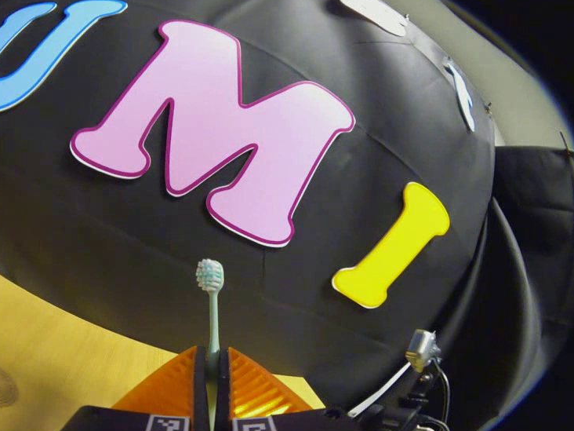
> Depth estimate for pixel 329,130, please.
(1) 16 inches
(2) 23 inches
1
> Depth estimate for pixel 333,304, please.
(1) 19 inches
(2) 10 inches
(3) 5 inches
1
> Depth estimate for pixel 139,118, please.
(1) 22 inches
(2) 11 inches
2
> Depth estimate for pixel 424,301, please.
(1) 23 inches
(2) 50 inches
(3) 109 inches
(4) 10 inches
1
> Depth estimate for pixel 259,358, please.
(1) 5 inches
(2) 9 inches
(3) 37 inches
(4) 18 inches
4
